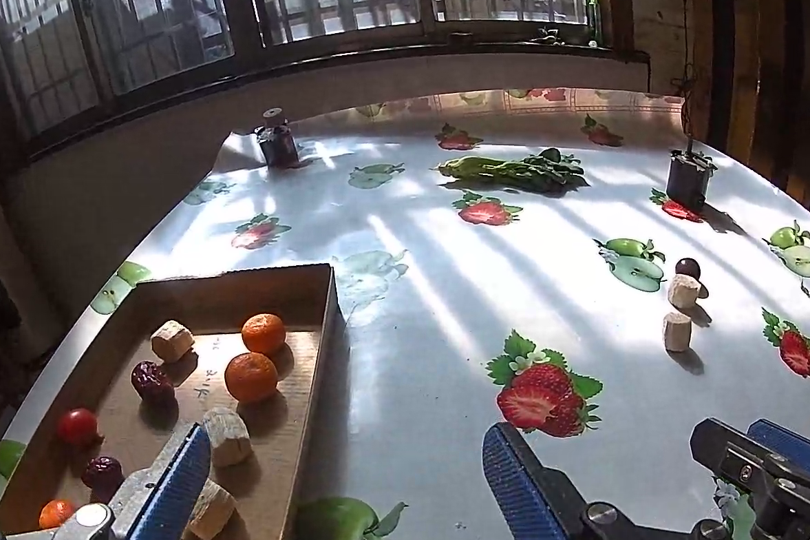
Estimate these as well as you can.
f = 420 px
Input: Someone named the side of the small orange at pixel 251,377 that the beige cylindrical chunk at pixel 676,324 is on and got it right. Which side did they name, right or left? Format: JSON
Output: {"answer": "right"}
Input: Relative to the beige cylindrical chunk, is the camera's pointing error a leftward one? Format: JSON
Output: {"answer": "yes"}
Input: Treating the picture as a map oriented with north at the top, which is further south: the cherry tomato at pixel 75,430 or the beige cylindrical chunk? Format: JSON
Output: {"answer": "the cherry tomato"}
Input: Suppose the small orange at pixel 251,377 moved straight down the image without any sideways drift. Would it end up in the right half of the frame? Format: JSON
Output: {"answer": "no"}
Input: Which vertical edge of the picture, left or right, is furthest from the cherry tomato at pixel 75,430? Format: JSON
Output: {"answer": "right"}
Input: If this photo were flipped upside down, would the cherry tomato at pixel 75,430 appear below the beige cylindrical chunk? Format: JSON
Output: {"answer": "no"}
